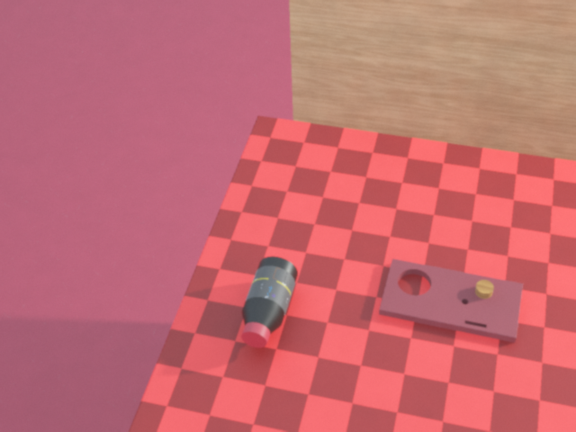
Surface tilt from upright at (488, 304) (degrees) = 90
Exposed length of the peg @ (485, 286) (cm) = 1.0
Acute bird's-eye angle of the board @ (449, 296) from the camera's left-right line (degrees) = 16
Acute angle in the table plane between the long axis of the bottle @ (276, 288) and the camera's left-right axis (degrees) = 75
